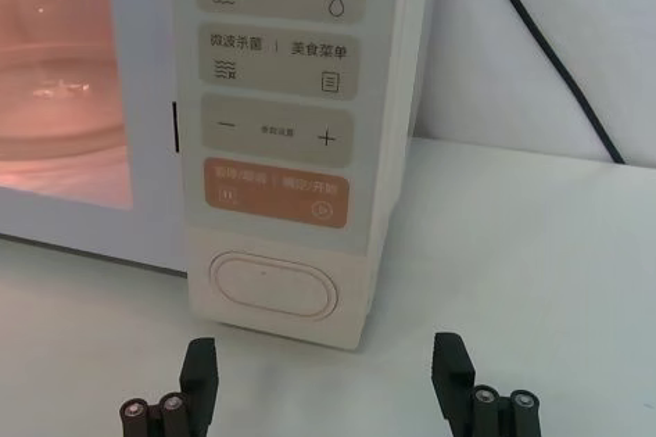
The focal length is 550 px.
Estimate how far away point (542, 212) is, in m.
0.383
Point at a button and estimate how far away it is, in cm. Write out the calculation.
Location: (282, 286)
Edge pixels: (211, 272), (336, 297)
Span in pixels = √((336 − 211)² + (297 − 272)²) = 127 px
Real span ≈ 5.6 cm
Distance = focal length × real span ÷ span in pixels = 550 × 5.6 ÷ 127 = 24.3 cm
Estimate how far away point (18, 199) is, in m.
0.283
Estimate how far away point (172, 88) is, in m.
0.207
